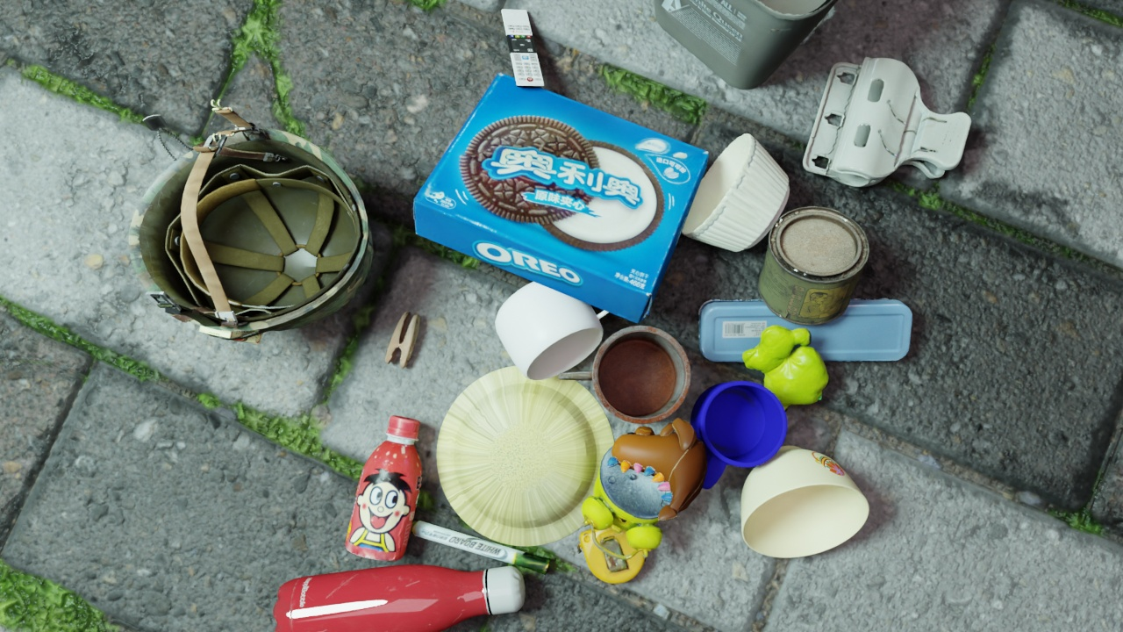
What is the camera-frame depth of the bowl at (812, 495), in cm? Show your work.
Opposite edges: (740, 504), (869, 504)
True size parallel to the image plane ≈ 12.4 cm
Size in the image = 869 − 740 = 129 px
Focal length ≈ 810 px
Depth = focal length × true size / size in the image = 810 × 12.4 / 129 = 77.9 cm
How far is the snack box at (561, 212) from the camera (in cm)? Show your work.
Opposite edges: (447, 145), (678, 240)
True size parallel to the image plane ≈ 24.4 cm
Size in the image = √((678 − 447)² + (240 − 145)²) = 250 px
Depth = focal length × true size / size in the image = 810 × 24.4 / 250 = 79.1 cm
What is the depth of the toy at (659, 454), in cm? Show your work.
Opposite edges: (637, 427), (692, 502)
True size parallel to the image plane ≈ 8.3 cm
Size in the image = √((692 − 637)² + (502 − 427)²) = 93 px
Depth = focal length × true size / size in the image = 810 × 8.3 / 93 = 72.3 cm
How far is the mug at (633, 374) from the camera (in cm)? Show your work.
Opposite edges: (600, 345), (681, 403)
True size parallel to the image plane ≈ 9.8 cm
Size in the image = √((681 − 600)² + (403 − 345)²) = 100 px
Depth = focal length × true size / size in the image = 810 × 9.8 / 100 = 79.4 cm
